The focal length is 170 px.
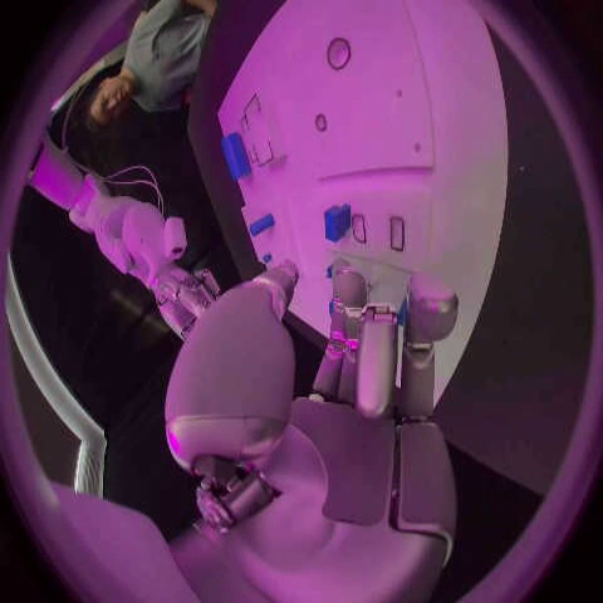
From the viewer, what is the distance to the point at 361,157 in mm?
112

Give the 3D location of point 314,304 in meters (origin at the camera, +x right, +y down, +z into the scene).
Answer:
(0.017, 0.004, 0.300)

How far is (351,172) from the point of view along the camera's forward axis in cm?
12.5

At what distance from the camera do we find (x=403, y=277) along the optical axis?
0.137 metres

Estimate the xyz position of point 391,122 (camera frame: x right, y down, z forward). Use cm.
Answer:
(5.8, -9.7, 8.2)

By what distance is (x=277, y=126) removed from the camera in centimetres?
15.5

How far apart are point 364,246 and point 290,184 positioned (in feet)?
0.372

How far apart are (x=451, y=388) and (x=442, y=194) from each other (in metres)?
0.164

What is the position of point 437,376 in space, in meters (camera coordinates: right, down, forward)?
(0.151, 0.068, 0.153)

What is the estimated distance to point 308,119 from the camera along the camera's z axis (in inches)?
4.96

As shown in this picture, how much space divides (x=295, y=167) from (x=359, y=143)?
3.54 inches

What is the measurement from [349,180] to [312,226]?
75 millimetres

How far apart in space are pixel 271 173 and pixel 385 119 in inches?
6.57

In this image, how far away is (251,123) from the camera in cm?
16.3

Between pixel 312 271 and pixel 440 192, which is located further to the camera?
pixel 312 271

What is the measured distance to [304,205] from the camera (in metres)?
0.195

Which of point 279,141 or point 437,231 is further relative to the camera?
point 279,141

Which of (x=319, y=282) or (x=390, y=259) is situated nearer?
(x=390, y=259)

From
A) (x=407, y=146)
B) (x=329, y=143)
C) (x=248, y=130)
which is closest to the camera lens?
(x=407, y=146)

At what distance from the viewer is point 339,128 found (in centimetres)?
11.0

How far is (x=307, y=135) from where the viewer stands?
13.7 cm

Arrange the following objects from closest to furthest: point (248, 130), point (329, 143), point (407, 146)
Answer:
point (407, 146)
point (329, 143)
point (248, 130)

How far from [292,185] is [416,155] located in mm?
148
